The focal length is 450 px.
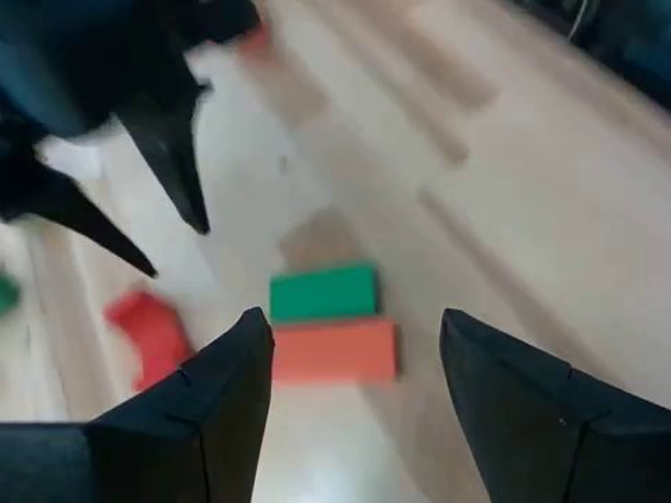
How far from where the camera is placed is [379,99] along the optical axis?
1.055ft

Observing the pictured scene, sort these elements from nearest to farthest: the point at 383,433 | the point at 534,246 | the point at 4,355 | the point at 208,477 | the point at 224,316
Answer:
the point at 208,477, the point at 383,433, the point at 534,246, the point at 224,316, the point at 4,355

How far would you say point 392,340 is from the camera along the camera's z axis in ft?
0.767

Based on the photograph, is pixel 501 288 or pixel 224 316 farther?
pixel 224 316

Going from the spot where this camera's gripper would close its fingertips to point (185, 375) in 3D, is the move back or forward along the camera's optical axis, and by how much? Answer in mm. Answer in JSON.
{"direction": "back", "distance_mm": 39}

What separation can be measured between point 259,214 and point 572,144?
19.8 cm

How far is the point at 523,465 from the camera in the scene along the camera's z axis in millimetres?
74

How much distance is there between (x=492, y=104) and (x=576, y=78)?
53 millimetres

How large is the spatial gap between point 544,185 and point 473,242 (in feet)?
0.178

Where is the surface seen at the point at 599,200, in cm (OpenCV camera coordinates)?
(14.6, -2.8, 25.7)

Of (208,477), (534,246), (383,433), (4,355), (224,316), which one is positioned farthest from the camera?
(4,355)

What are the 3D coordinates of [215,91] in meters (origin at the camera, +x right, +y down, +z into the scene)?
(-0.097, -0.129, 0.362)

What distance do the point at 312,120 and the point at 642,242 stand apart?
216 millimetres

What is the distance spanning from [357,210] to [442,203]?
0.171 feet

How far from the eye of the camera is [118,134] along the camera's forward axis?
0.367 m

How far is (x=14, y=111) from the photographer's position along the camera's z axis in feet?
0.531

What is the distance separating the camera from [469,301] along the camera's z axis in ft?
0.817

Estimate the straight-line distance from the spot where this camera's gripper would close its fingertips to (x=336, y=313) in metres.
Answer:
0.138

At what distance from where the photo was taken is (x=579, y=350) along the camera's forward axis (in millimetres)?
227

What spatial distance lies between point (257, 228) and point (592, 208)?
0.198 meters

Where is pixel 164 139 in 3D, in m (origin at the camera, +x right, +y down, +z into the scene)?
(-0.079, -0.052, 0.204)

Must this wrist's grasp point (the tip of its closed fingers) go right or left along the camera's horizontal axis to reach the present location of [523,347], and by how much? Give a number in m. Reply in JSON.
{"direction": "right", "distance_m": 0.030}

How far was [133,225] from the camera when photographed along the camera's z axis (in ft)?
1.057

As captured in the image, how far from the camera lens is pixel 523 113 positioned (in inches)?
11.44

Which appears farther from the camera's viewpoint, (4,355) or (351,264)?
(4,355)

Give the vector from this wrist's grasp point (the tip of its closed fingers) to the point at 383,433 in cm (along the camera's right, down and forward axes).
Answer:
(1.9, 7.2, 12.0)
